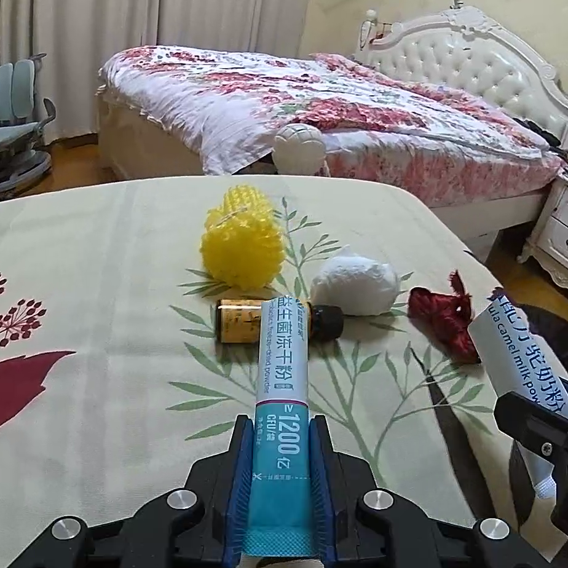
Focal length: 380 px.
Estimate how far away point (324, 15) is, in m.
2.472
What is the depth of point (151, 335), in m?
0.209
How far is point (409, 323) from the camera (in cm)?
24.7
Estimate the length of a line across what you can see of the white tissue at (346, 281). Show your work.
True span ≈ 5.1 cm
Edges: (318, 272), (395, 298)
Span in the image = √((395 - 318)² + (298 - 272)²) = 81 px
